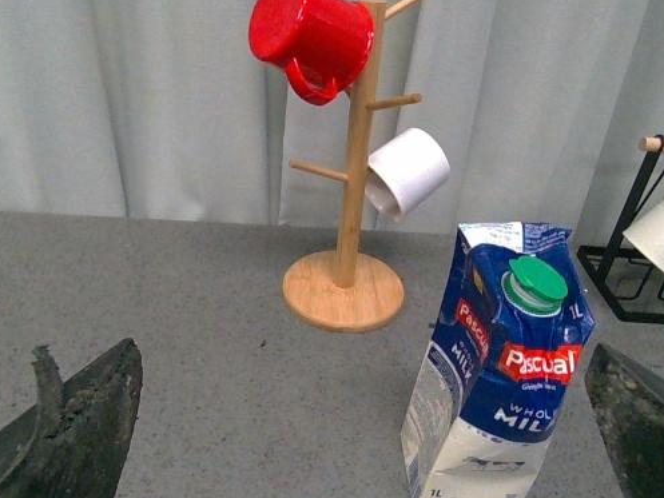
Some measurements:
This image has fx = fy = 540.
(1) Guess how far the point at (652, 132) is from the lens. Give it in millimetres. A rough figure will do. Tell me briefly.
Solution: 664 millimetres, roughly.
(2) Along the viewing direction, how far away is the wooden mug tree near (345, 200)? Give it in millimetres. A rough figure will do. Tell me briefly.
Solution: 517 millimetres, roughly.
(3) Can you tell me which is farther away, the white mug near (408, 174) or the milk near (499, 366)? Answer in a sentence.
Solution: The farther one is the white mug.
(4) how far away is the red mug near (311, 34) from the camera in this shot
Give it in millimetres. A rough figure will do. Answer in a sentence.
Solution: The camera is 377 millimetres from the red mug near (311, 34).
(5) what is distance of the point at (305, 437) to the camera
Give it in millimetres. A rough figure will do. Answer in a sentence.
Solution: The camera is 420 millimetres from the point at (305, 437).
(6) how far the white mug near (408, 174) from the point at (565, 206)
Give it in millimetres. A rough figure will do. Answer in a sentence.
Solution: My estimate is 307 millimetres.
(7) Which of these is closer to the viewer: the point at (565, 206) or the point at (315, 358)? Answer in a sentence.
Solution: It looks like the point at (315, 358) is nearer.
